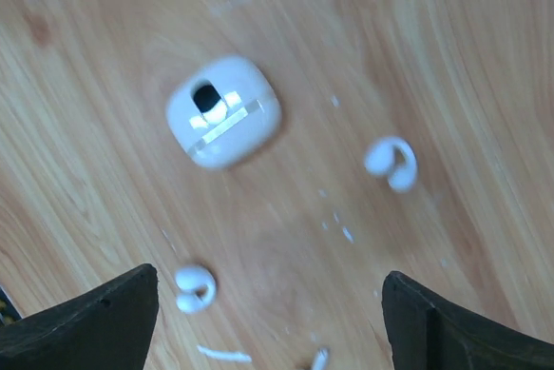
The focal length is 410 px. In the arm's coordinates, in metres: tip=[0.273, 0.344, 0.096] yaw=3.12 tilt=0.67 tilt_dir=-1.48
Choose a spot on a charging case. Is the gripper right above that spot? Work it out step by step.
Charging case: pixel (223, 109)
Spot straight below the gripper: (289, 227)
Offset right in the picture ≈ -0.027 m
Offset up in the picture ≈ 0.062 m
Picture right, in the arm's axes = (cos(yaw), sin(yaw)) = (cos(3.12), sin(3.12)) = (-1.000, 0.022)
Picture up, in the arm's axes = (-sin(yaw), cos(yaw)) = (-0.022, -1.000)
Move = offset right * picture right + offset up * picture up = -0.027 * (-1.000, 0.022) + 0.062 * (-0.022, -1.000) = (0.026, -0.063) m
Goal = tip + move = (0.273, 0.344) + (0.026, -0.063) = (0.299, 0.281) m
Length of the move = sqrt(0.026^2 + (-0.063)^2) = 0.068 m
Lined up (within 0.02 m)? 0.068 >= 0.02, so no
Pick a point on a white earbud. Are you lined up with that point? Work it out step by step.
White earbud: pixel (383, 166)
Spot straight below the gripper: (289, 227)
Offset right in the picture ≈ 0.049 m
Offset up in the picture ≈ 0.035 m
Picture right, in the arm's axes = (cos(yaw), sin(yaw)) = (cos(3.12), sin(3.12)) = (-1.000, 0.022)
Picture up, in the arm's axes = (-sin(yaw), cos(yaw)) = (-0.022, -1.000)
Move = offset right * picture right + offset up * picture up = 0.049 * (-1.000, 0.022) + 0.035 * (-0.022, -1.000) = (-0.050, -0.034) m
Goal = tip + move = (0.273, 0.344) + (-0.050, -0.034) = (0.223, 0.310) m
Length of the move = sqrt((-0.050)^2 + (-0.034)^2) = 0.060 m
Lined up (within 0.02 m)? 0.060 >= 0.02, so no
